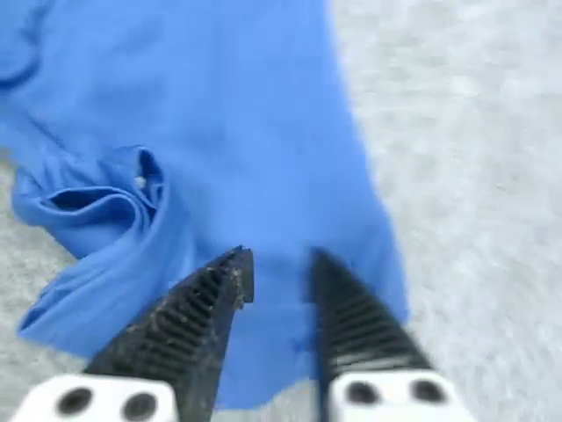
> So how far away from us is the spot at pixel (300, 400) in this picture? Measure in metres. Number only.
0.232
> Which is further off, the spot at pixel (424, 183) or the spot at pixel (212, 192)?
spot at pixel (424, 183)
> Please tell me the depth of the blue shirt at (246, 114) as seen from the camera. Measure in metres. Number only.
0.182
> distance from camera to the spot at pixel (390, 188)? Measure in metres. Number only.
0.221
